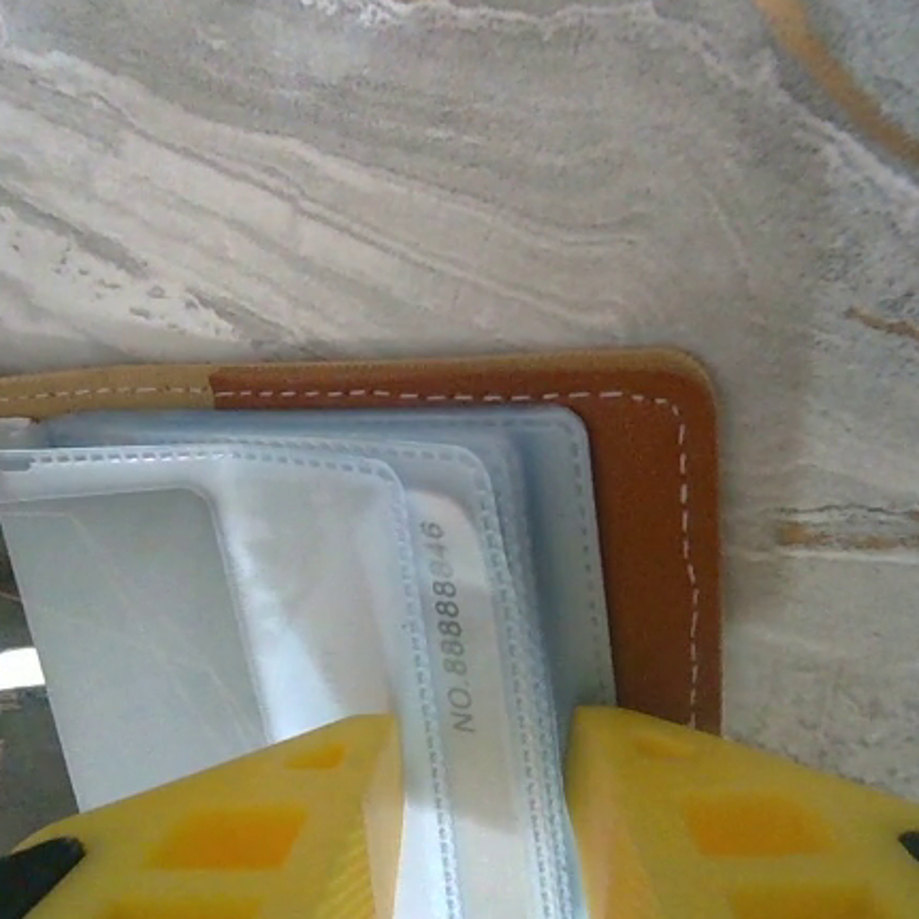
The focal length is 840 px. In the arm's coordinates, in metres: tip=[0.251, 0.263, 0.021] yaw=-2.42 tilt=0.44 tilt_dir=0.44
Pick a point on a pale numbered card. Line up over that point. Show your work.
Pale numbered card: at (476, 657)
Going straight down, the gripper lands at: (492, 749)
Error right in the picture: about 0.000 m
Error up in the picture: about 0.016 m
Picture right, in the arm's axes = (cos(yaw), sin(yaw)) = (cos(-2.42), sin(-2.42)) = (-0.751, -0.661)
Picture up, in the arm's axes = (-sin(yaw), cos(yaw)) = (0.661, -0.751)
Move = error right * picture right + error up * picture up = 0.000 * (-0.751, -0.661) + 0.016 * (0.661, -0.751) = (0.011, -0.012) m
Goal = tip + move = (0.251, 0.263) + (0.011, -0.012) = (0.262, 0.251) m
Distance to move = sqrt(0.011^2 + (-0.012)^2) = 0.016 m
Lined up already (within 0.02 m)? 0.016 < 0.02, so yes
